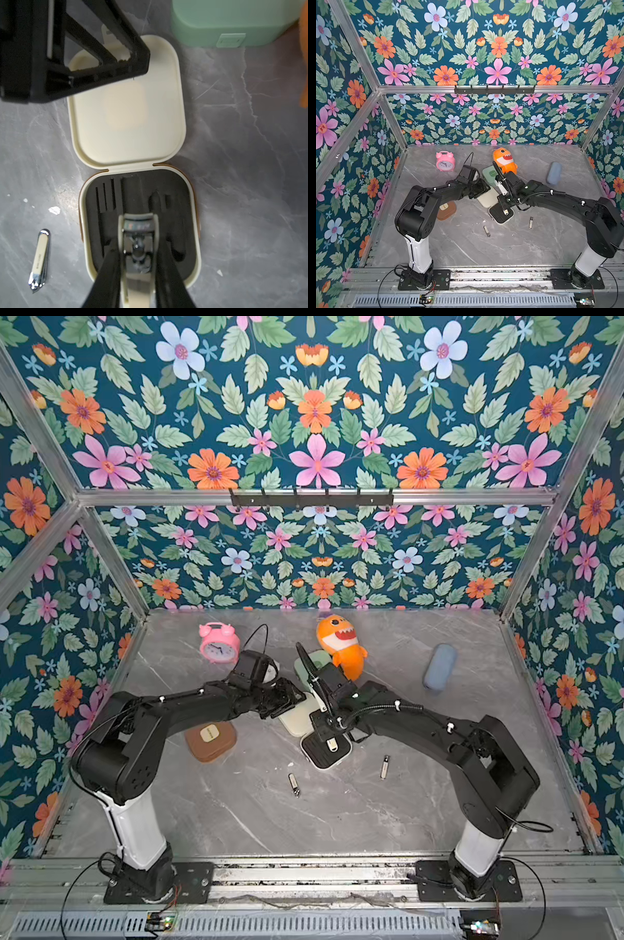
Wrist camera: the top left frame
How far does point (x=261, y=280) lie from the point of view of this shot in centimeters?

18 centimeters

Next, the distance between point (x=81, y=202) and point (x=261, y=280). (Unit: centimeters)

18 centimeters

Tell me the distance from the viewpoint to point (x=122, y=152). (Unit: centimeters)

16 centimeters

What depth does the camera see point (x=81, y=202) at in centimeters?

16 centimeters

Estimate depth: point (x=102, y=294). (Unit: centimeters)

6 centimeters

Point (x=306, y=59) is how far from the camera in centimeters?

14 centimeters

